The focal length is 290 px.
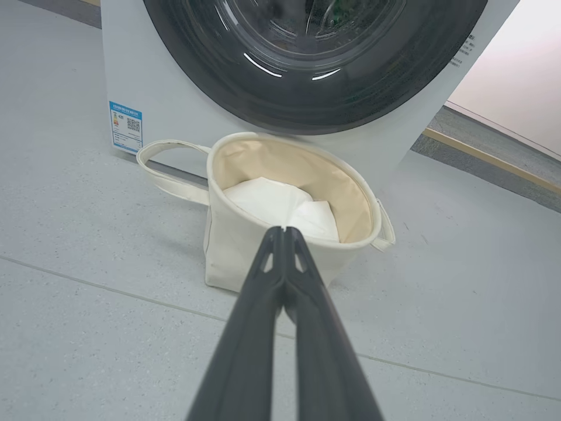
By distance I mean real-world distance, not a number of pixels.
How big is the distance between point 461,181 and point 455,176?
33mm

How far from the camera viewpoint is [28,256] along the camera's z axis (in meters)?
0.485

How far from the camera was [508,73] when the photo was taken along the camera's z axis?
1284 millimetres

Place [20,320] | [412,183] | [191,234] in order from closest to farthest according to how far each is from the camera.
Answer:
1. [20,320]
2. [191,234]
3. [412,183]

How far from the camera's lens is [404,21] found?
1.300 ft

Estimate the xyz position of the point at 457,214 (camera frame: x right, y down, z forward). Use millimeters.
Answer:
(638, 14, 1000)

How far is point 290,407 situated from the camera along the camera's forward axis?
42.7 cm

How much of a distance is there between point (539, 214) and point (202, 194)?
4.924ft

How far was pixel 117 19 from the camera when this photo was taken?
461 millimetres

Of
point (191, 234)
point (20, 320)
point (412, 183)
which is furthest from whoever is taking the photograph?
point (412, 183)

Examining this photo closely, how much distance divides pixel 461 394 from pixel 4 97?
4.156 ft

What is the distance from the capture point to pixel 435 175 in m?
1.155

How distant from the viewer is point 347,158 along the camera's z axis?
1.937 feet

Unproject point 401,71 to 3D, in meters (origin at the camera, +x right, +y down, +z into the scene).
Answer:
(0.185, -0.214, 0.424)

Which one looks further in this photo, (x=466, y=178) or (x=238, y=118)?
(x=466, y=178)

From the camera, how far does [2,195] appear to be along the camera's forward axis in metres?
0.547

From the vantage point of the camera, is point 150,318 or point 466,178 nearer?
point 150,318

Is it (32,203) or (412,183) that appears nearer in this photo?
(32,203)

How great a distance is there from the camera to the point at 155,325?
47.0 centimetres

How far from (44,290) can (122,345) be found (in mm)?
156

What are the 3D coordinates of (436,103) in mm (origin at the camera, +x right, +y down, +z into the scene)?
(270, -186, 477)

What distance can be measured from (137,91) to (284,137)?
0.973 ft

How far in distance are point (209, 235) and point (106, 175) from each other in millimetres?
343
